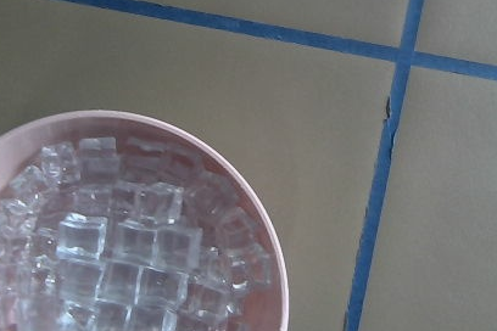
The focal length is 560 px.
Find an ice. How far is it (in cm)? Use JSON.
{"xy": [81, 234], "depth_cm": 33.0}
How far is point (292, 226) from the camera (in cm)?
39.1
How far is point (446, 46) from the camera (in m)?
0.389
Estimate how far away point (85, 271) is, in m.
0.333
